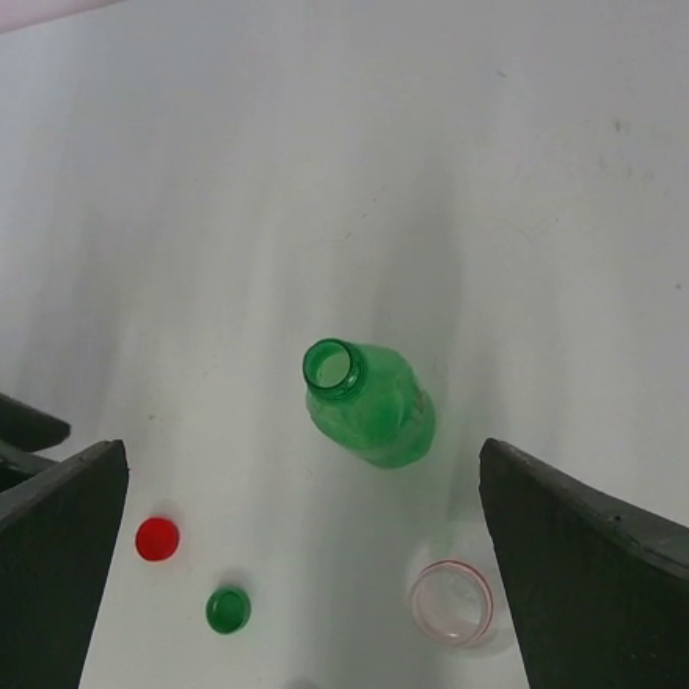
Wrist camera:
[request] Suppose the robot picks up the green cap @ 229,603, then the green bottle @ 366,401. Which way does its hand move between the picks, right or left?
A. right B. left
[reply] A. right
[request] If a tool sweeps the green bottle @ 366,401 rightward in the camera image, does the green bottle @ 366,401 get closer to the green cap @ 229,603?
A. no B. yes
[reply] A. no
[request] Would cropping away the left half of the photo leave the red cap @ 157,540 in it?
A. no B. yes
[reply] A. no
[request] If you crop this photo a little at a time from the top edge, which of the green cap @ 229,603 or the green bottle @ 366,401 gets cut off first?
A. the green bottle B. the green cap
[reply] A. the green bottle
[request] If a loop walks image rows from top to bottom, which of the red cap @ 157,540 or the green bottle @ 366,401 does it hit last?
A. the green bottle B. the red cap
[reply] B. the red cap
[request] For someone standing behind the camera and looking the same way, is the red cap @ 157,540 to their left or right?
A. right B. left
[reply] B. left
